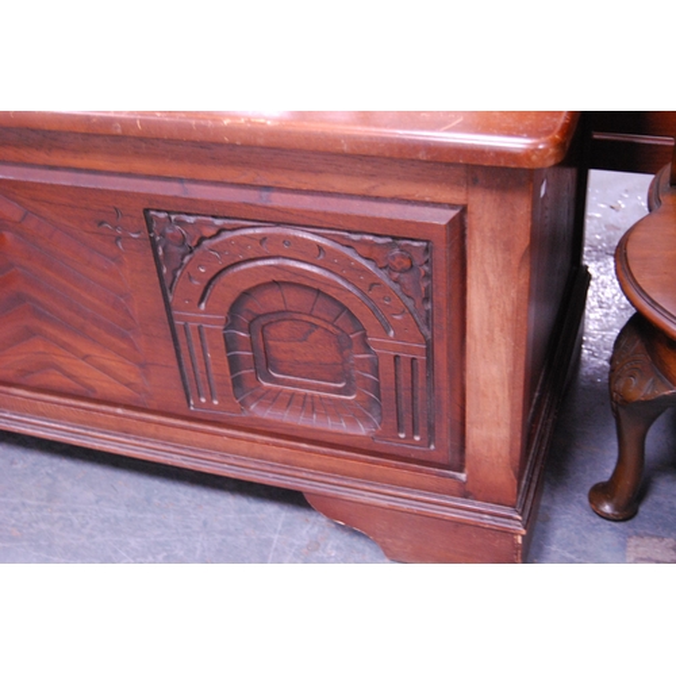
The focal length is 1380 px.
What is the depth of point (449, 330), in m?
1.506
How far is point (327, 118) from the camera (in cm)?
140.5
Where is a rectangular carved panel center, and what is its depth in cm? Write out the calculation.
Pixel: (303, 327)
Opposite edges: (157, 257), (433, 390)
Apparent size = √((433 - 157)² + (390 - 257)²) = 306 px
Real size ≈ 35.0 cm
Distance from the camera = focal length × real size / apparent size = 1380 × 35.0 / 306 = 157.8 cm
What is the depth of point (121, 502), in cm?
184.6
